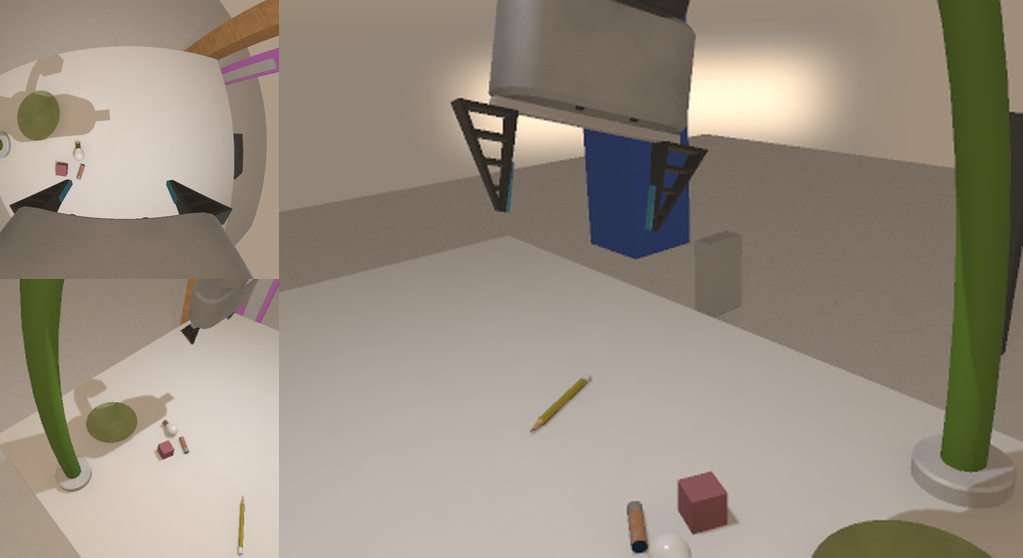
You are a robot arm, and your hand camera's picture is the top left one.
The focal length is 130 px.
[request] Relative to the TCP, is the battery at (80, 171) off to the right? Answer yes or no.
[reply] No
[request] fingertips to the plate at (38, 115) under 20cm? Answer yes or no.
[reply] No
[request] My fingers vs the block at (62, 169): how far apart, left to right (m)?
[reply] Left: 0.187m
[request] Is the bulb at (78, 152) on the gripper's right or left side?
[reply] Left
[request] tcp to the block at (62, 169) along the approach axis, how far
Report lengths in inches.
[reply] 8.3in
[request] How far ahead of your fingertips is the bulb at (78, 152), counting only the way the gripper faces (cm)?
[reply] 23.9cm
